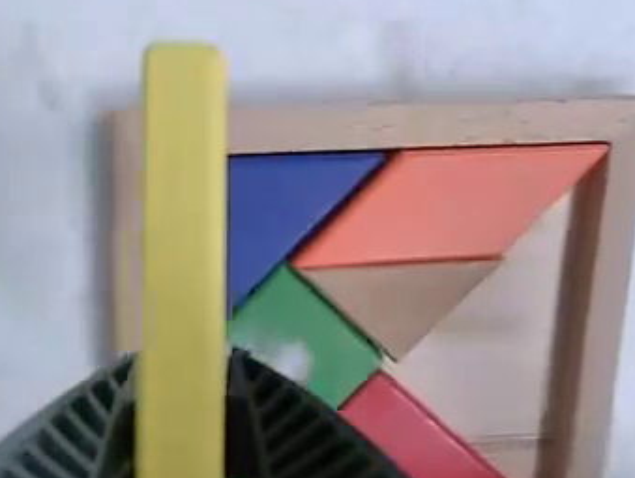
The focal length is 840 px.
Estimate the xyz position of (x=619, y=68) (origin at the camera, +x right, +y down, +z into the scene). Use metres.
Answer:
(0.070, -0.040, 0.210)

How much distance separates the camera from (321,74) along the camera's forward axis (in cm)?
19.3

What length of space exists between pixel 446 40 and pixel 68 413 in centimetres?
12.9

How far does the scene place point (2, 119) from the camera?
177mm

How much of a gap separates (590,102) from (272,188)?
79mm

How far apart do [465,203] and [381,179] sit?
0.02 meters

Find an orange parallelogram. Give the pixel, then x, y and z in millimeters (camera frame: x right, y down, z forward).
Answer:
(452, 203), at (31, -8, 204)

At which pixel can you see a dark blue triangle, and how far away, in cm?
(293, 194), 19.2 cm

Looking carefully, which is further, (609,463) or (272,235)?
(609,463)

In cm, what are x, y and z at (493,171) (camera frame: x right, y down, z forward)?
(4.1, -1.6, 20.7)

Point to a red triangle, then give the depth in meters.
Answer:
[443, 465], 0.218 meters

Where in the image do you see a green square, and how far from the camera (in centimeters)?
(302, 343), 20.0 centimeters

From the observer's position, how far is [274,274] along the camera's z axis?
195mm

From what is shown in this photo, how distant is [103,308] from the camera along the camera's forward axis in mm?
192

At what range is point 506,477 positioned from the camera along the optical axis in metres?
0.23

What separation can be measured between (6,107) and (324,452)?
11.3 centimetres

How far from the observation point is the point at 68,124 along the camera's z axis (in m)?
0.18

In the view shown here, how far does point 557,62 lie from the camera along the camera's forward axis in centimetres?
20.6

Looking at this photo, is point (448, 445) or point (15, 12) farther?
point (448, 445)

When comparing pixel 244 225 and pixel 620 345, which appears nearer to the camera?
pixel 244 225

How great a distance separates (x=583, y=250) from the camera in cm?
22.1

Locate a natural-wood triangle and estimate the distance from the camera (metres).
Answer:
(405, 306), 0.205 metres
